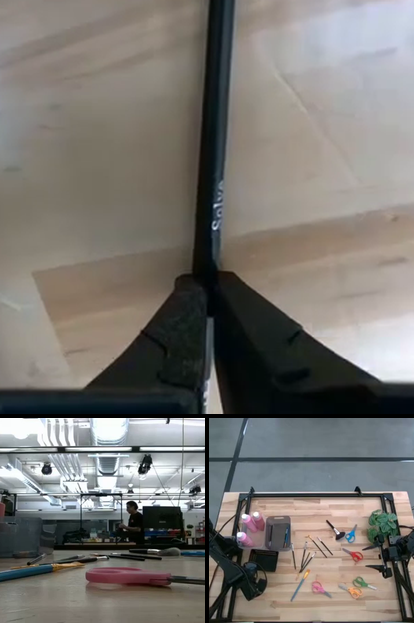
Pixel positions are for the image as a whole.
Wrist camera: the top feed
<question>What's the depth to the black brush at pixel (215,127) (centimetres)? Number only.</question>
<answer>9.3</answer>
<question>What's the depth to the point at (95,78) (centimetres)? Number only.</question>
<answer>9.2</answer>
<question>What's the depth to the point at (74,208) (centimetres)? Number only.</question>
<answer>10.4</answer>
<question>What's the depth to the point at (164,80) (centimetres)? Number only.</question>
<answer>9.2</answer>
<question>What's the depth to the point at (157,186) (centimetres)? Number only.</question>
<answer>10.1</answer>
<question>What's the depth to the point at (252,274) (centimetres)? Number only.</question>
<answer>11.1</answer>
